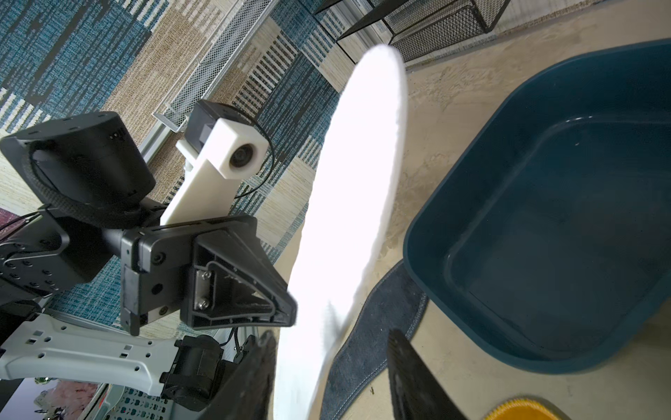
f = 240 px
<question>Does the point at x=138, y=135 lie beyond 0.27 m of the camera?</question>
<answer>Yes</answer>
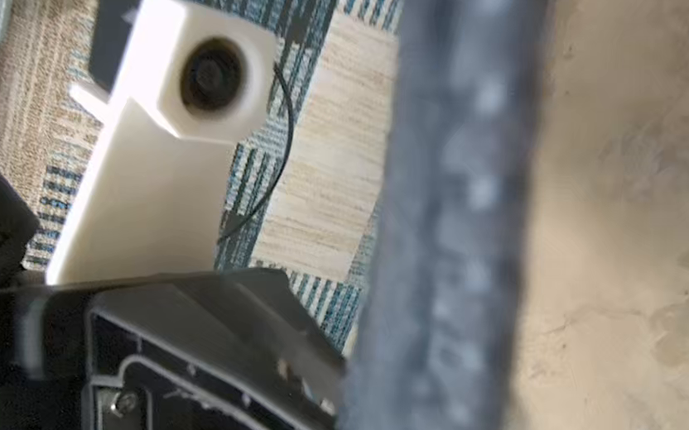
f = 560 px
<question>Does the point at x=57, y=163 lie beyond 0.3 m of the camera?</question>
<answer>Yes</answer>
